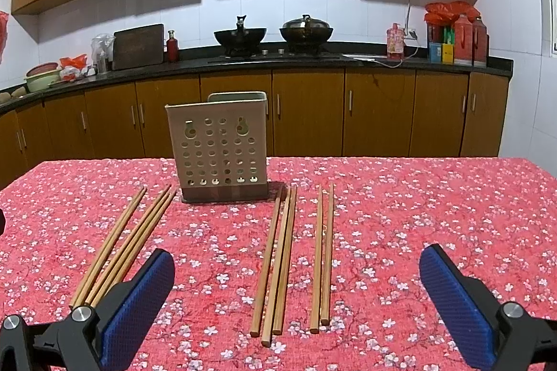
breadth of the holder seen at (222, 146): 13.1 cm
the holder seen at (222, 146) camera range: 38.8 cm
